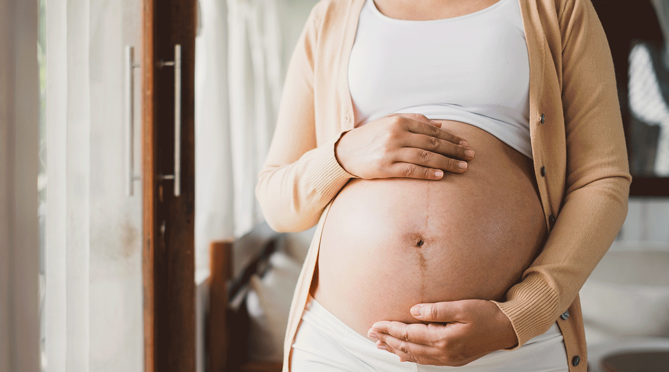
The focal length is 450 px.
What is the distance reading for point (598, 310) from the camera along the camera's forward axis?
213 cm

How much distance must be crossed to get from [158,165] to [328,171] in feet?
2.04

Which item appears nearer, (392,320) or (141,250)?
(392,320)

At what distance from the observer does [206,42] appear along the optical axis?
6.65 ft

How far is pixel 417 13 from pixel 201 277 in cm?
138

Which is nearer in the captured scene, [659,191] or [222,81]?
[222,81]

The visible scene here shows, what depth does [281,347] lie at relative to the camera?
6.31ft

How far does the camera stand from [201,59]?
7.00ft

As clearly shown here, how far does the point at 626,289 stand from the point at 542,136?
1878 mm

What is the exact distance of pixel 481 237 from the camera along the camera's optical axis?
682 mm

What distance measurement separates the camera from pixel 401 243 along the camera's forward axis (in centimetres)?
69

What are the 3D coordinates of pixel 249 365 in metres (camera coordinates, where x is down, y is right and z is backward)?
(0.76, -0.36, -1.91)

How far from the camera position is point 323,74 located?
0.84 meters

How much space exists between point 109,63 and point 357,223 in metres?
0.74

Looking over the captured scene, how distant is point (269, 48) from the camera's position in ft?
11.3

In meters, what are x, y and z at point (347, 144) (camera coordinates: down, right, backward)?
(-0.07, 0.02, -0.72)

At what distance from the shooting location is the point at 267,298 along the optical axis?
1.98m

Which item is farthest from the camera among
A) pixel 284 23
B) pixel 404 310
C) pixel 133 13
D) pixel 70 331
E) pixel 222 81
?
pixel 284 23

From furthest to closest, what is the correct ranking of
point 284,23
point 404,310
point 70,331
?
point 284,23, point 70,331, point 404,310

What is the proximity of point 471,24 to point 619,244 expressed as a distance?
9.12ft

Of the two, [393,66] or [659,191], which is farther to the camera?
[659,191]

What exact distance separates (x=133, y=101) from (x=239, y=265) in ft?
4.12

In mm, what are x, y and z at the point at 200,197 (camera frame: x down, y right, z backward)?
(54, -602, -2021)
